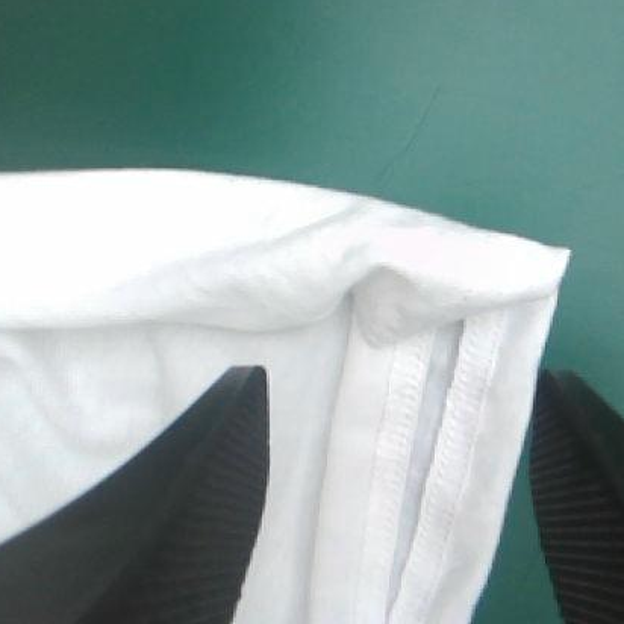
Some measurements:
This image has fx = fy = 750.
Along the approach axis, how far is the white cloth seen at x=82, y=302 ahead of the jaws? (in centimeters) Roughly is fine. About 7 centimeters along the axis.
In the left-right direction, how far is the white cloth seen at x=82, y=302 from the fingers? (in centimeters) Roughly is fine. I'd say 8 centimeters left.
